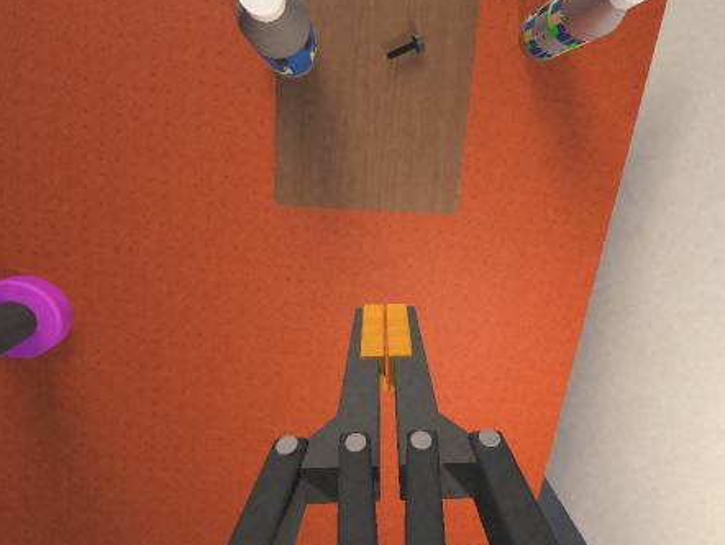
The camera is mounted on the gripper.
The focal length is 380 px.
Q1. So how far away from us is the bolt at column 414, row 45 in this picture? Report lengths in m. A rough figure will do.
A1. Approx. 0.38 meters.

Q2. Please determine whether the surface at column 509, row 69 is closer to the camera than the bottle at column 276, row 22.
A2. No.

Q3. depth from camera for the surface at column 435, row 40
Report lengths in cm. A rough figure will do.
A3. Approx. 39 centimeters.

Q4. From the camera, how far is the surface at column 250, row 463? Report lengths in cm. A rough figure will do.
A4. Approx. 55 centimeters.

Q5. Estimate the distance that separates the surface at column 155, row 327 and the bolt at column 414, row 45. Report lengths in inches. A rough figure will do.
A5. Approx. 17 inches.

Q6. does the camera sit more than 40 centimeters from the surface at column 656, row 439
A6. Yes.

